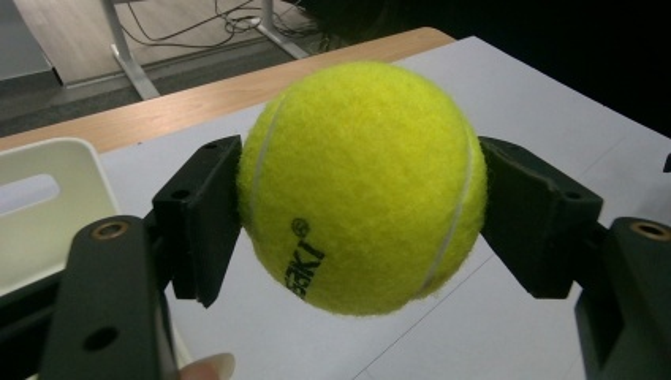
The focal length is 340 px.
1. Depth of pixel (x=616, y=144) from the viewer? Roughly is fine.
It's about 46 centimetres away.
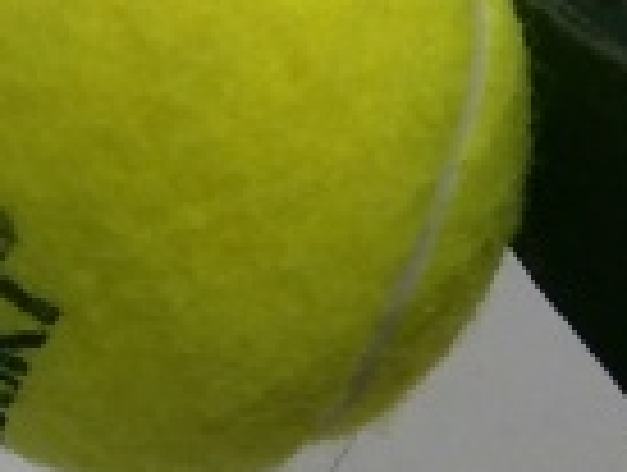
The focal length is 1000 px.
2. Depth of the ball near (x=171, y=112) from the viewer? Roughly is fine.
It's about 6 centimetres away.
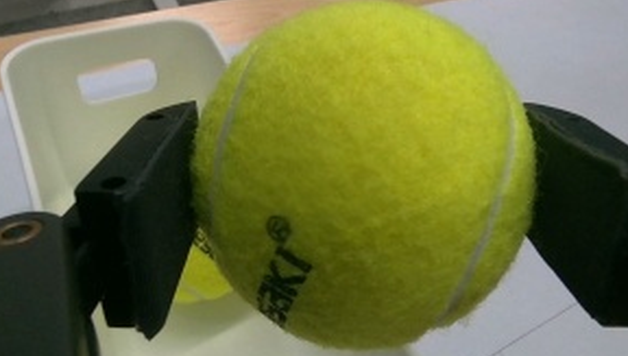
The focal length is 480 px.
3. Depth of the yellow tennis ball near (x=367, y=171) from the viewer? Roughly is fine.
It's about 6 centimetres away.
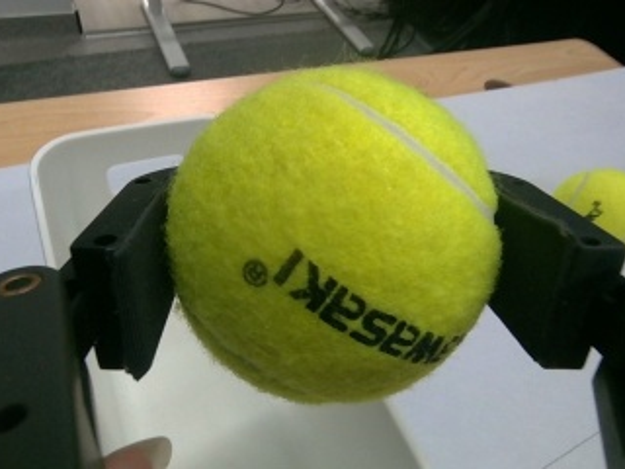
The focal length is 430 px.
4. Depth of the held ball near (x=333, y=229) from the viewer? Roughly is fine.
It's about 6 centimetres away.
